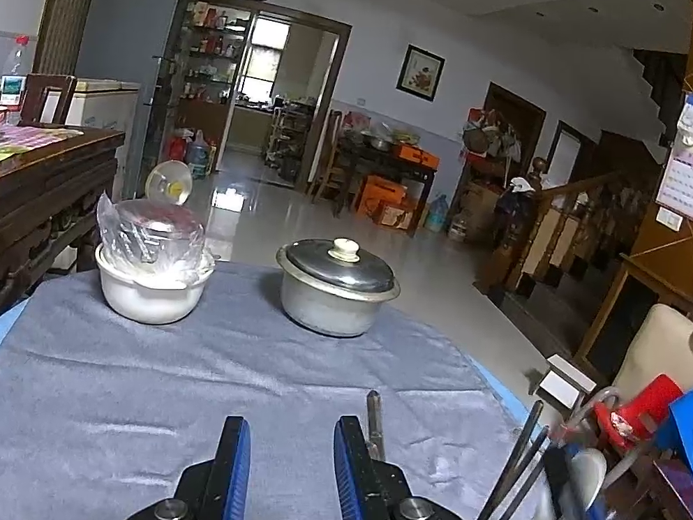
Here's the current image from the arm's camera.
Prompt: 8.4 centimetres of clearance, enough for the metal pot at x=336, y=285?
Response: Nope

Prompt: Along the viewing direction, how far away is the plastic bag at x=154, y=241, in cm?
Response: Approximately 55.2 centimetres

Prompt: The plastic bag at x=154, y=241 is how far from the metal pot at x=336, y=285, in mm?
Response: Approximately 286 millimetres

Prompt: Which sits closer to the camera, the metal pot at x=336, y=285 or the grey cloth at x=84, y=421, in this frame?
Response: The grey cloth

